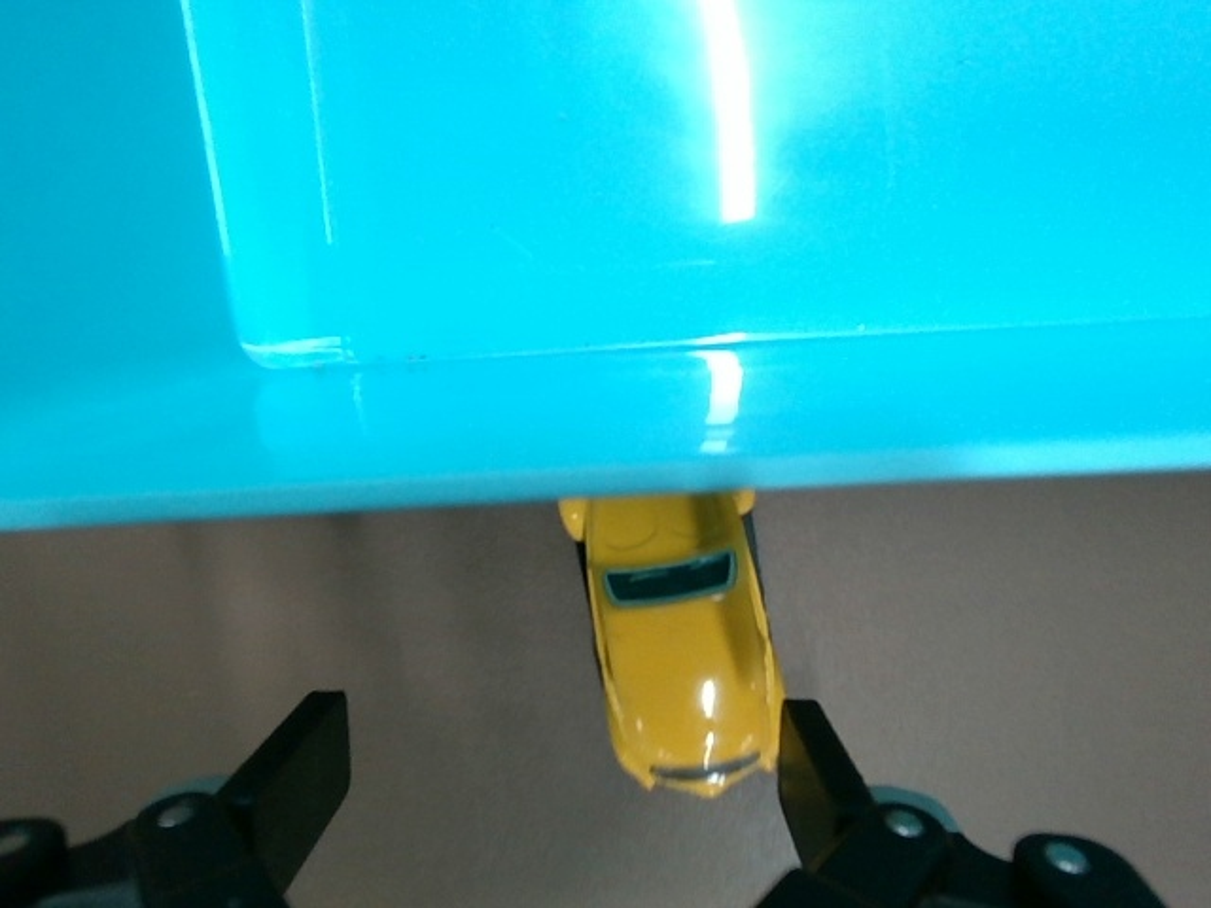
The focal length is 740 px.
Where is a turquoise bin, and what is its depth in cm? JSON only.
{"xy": [343, 254], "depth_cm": 18.5}
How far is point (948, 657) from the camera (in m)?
0.20
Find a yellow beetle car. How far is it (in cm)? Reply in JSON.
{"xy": [691, 680], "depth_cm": 16.7}
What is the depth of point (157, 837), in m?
0.10
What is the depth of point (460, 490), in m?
0.10
